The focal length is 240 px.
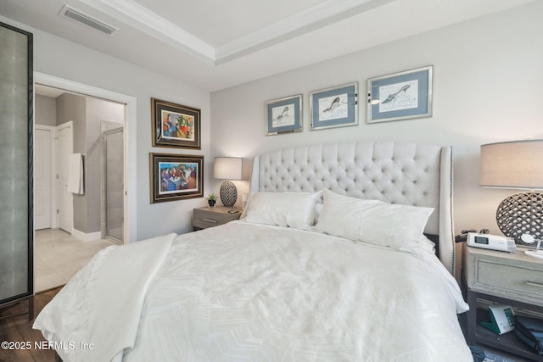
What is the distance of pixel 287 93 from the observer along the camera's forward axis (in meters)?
3.08

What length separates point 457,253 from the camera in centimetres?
216

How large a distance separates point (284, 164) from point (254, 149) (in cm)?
64

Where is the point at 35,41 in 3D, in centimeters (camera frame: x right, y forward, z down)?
(-213, 219, -126)

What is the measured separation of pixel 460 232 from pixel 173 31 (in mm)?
3284

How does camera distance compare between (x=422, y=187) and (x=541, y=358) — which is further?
(x=422, y=187)

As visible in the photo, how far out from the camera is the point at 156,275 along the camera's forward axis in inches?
46.9

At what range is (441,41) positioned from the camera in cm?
213

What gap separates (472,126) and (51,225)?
23.2 feet

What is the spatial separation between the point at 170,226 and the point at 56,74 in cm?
206

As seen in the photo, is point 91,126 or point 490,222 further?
point 91,126

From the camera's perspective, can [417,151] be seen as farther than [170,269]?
Yes

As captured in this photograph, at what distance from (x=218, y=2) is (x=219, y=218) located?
2265mm

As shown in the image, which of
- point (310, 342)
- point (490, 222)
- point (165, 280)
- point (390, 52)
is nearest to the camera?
point (310, 342)

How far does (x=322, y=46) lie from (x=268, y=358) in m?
2.61

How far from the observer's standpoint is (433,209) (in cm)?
198

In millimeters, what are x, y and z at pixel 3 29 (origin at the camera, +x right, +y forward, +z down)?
(-2025, 1837, -1149)

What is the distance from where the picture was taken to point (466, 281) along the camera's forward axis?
1.72 meters

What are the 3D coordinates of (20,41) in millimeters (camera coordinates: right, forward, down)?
(-1980, 1918, -1099)

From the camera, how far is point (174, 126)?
3.36m

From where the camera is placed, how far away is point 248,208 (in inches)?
112

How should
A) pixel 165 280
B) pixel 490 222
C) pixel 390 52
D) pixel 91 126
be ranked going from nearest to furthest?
pixel 165 280
pixel 490 222
pixel 390 52
pixel 91 126

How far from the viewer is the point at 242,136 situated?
3.52 metres
